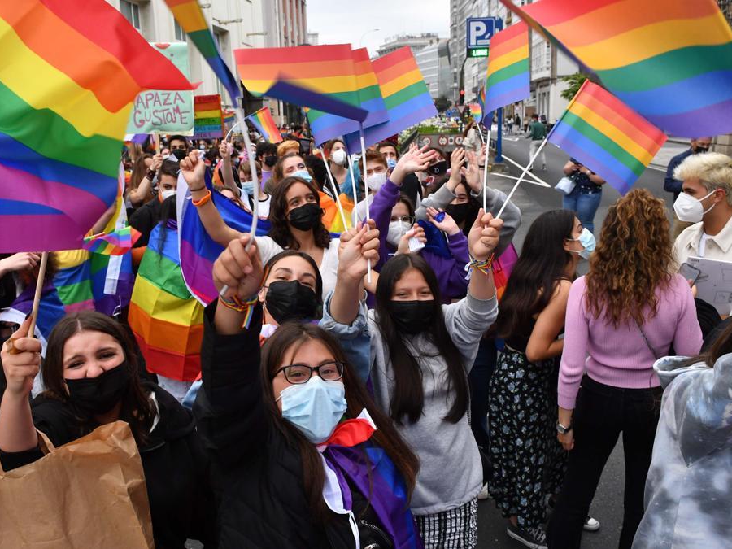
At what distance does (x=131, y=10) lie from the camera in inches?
813

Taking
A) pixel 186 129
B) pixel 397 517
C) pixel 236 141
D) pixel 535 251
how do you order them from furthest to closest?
pixel 236 141 > pixel 186 129 > pixel 535 251 > pixel 397 517

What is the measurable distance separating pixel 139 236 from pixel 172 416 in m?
2.86

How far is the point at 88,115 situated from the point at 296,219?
199 centimetres

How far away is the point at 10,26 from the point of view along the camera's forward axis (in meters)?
1.88

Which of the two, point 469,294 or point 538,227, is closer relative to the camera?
point 469,294

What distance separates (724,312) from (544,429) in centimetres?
109

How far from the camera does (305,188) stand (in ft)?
13.1

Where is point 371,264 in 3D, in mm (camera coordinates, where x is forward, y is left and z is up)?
(3201, -23, 44)

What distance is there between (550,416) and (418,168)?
1.45 m

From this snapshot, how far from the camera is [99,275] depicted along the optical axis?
13.8 ft

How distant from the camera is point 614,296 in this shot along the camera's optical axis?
3.06 meters

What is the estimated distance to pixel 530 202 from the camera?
51.7ft

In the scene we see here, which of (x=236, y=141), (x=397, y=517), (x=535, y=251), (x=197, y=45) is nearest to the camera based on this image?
(x=197, y=45)

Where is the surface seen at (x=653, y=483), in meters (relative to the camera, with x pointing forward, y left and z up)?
(2.09, -0.83, -0.61)

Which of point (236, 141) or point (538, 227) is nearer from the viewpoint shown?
point (538, 227)

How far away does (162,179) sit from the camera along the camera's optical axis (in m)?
5.81

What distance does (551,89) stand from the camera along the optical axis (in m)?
60.2

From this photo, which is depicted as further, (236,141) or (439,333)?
(236,141)

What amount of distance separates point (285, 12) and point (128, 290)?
48167 mm

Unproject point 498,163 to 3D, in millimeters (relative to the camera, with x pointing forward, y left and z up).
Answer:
(24023, -4467, 3727)

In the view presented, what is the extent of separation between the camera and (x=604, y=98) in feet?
10.9

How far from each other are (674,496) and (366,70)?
7.30 feet
